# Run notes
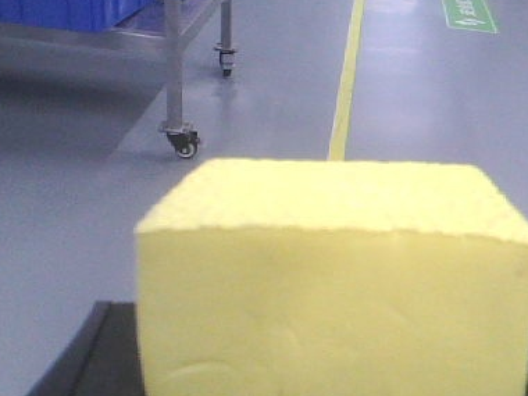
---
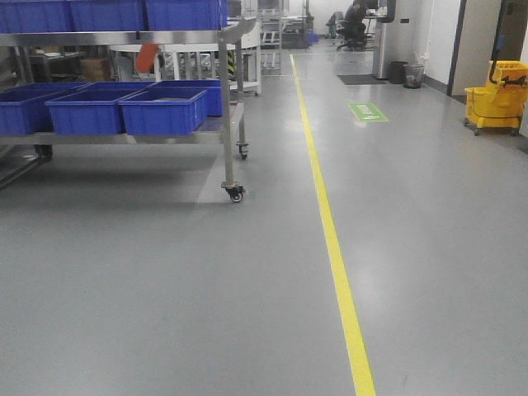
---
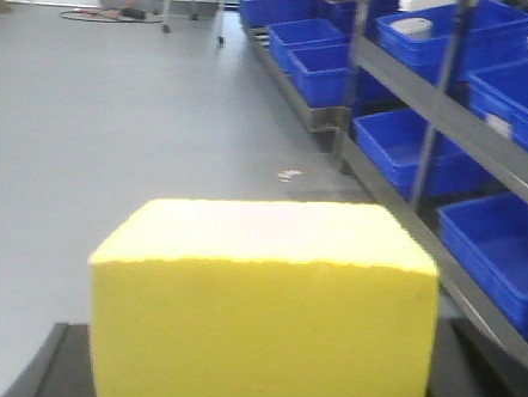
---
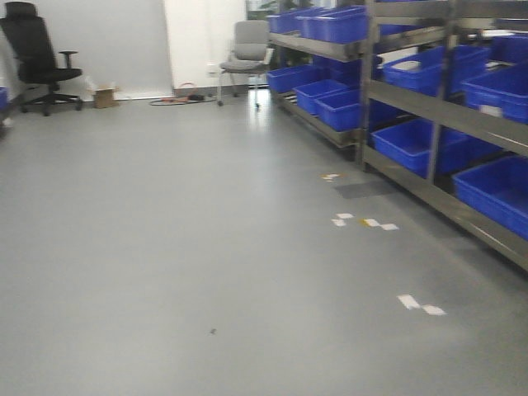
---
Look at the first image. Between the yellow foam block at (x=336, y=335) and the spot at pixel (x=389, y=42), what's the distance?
approximately 3.14 m

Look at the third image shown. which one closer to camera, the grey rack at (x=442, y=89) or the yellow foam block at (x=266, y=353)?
the yellow foam block

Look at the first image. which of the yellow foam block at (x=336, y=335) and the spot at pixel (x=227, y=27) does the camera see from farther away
the spot at pixel (x=227, y=27)

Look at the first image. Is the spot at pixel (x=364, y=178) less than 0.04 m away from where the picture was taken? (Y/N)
N

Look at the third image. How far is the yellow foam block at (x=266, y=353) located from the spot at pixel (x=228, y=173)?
approximately 2.26 m

